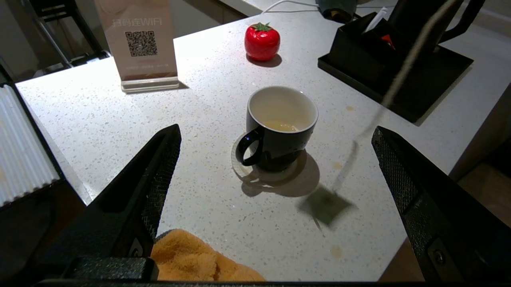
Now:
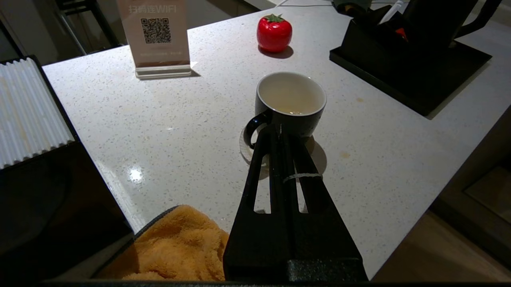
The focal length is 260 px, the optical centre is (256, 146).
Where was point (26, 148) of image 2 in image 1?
[6, 191]
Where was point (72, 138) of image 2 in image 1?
[56, 177]
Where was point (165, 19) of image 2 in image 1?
[150, 32]
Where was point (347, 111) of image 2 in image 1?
[337, 120]
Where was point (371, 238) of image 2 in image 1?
[367, 251]
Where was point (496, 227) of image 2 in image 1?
hidden
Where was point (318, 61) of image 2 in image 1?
[307, 68]
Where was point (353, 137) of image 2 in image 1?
[345, 147]
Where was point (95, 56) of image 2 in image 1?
[77, 69]
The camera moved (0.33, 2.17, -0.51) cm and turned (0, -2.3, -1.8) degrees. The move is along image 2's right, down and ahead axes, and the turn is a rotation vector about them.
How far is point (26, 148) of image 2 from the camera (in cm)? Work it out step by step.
Match in image 1: (6, 191)
Lens distortion: small
With the camera's turn undone = (6, 191) rotated by (0, 2.3, 1.8) degrees = (24, 182)
Parallax in y = 182 - 148 = 34 px
Pixels from centre = 182 - 146 = 36 px
Depth = (focal length * move down - pixels from centre * move ahead) / parallax = (260 * 2.17 - 36 * (-0.51)) / 34 = (564.2 - (-18.36)) / 34 = 582.56 / 34 = 17.1 cm
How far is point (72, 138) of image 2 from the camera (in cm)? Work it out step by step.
Match in image 1: (56, 177)
Lens distortion: small
With the camera's turn undone = (56, 177) rotated by (0, 2.3, 1.8) degrees = (71, 170)
Parallax in y = 170 - 138 = 32 px
Pixels from centre = 170 - 146 = 24 px
Depth = (focal length * move down - pixels from centre * move ahead) / parallax = (260 * 2.17 - 24 * (-0.51)) / 32 = (564.2 - (-12.24)) / 32 = 576.44 / 32 = 18.0 cm
